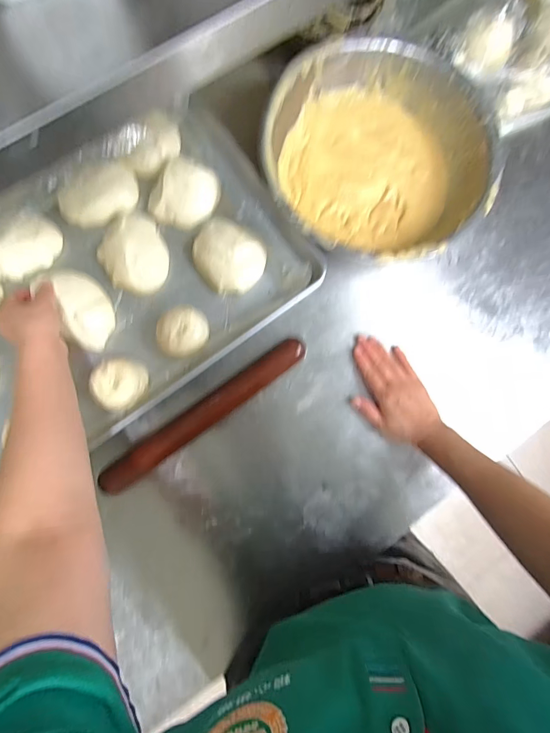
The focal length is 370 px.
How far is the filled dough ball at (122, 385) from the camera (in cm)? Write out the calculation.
Edge pixels: (88, 385), (149, 385)
Physical size ≈ 8.1 cm
Size in the image = 149 - 88 = 61 px
Distance from the camera = focal length · physical size / size in the image = 370 · 8.1 / 61 = 49.1 cm
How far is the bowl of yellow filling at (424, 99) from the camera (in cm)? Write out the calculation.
Edge pixels: (259, 152), (502, 152)
Physical size ≈ 35.1 cm
Size in the image = 502 - 259 = 243 px
Distance from the camera = focal length · physical size / size in the image = 370 · 35.1 / 243 = 53.4 cm
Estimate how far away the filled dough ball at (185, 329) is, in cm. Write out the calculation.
Edge pixels: (155, 332), (209, 332)
Physical size ≈ 7.3 cm
Size in the image = 209 - 155 = 54 px
Distance from the camera = focal length · physical size / size in the image = 370 · 7.3 / 54 = 50.0 cm
